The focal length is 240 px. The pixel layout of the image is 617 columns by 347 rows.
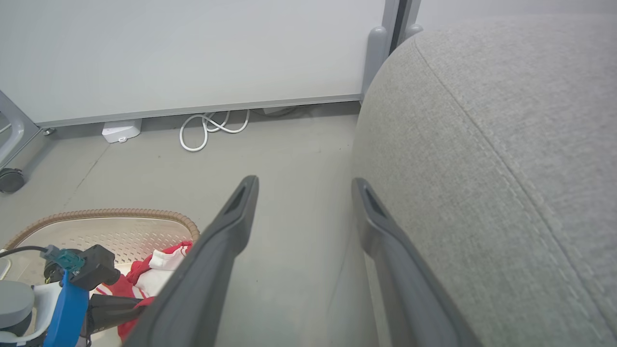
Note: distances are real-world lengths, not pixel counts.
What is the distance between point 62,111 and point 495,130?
907 millimetres

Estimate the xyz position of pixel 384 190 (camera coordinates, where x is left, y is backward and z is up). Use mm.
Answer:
(-72, -217, -18)

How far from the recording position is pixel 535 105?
131mm

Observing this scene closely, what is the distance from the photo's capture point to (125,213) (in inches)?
12.79

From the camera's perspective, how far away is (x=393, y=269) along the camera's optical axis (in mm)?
65

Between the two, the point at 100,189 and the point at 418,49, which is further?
the point at 100,189

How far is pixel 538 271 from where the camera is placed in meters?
0.094

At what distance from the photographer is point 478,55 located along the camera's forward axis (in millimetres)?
178

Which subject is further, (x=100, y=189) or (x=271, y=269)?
(x=100, y=189)

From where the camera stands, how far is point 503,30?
7.69 inches

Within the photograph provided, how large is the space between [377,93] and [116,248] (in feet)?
1.503

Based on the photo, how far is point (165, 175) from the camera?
22.74 inches

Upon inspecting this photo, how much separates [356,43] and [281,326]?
577mm

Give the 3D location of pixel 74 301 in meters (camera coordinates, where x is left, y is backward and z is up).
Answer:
(0.219, -0.209, -0.123)

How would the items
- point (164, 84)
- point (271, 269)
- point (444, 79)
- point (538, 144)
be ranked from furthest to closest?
point (164, 84)
point (271, 269)
point (444, 79)
point (538, 144)

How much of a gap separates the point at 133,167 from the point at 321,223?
19.90 inches

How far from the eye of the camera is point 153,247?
368 millimetres

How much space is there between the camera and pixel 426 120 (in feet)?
0.578

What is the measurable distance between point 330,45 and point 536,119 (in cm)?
47.9

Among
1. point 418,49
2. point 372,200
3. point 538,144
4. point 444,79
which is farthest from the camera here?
point 418,49

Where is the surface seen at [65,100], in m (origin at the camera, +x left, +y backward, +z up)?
(0.621, -0.576, 0.183)

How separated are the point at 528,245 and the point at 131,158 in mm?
770

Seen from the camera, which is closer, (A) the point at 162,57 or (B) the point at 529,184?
(B) the point at 529,184
